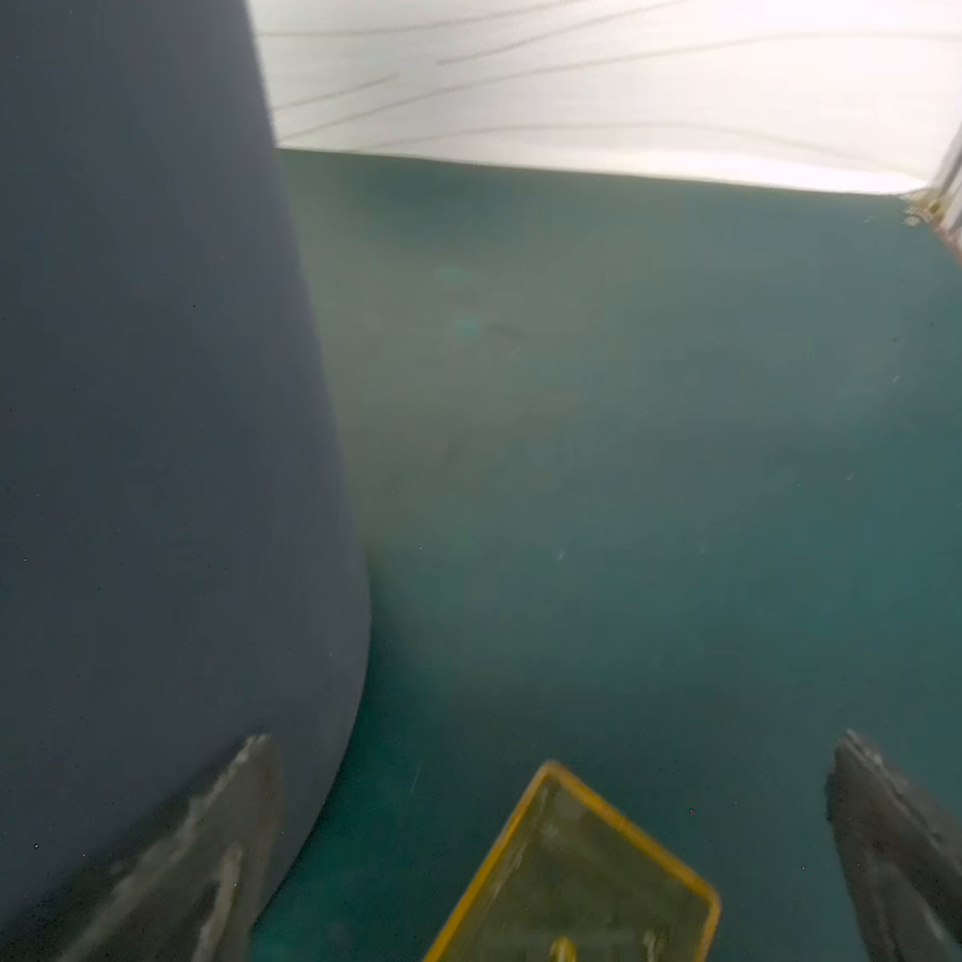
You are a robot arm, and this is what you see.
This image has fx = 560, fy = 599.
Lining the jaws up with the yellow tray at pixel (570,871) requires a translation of 0.005 m right and 0.051 m down.
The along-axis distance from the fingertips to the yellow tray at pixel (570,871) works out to 0.012 m.
